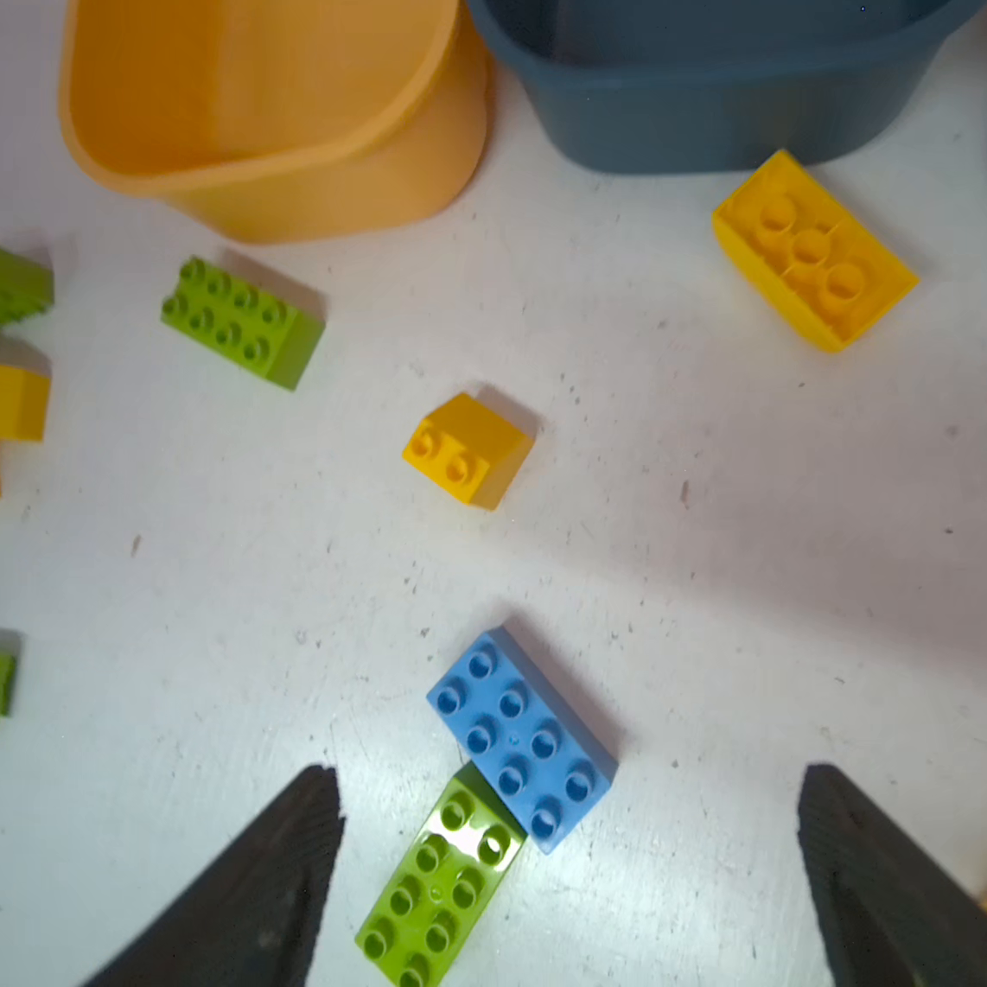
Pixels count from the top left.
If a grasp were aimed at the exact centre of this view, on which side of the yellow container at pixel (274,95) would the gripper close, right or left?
right
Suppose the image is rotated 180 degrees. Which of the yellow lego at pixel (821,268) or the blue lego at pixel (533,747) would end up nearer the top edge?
the blue lego
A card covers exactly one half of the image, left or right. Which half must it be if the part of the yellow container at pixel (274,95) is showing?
right
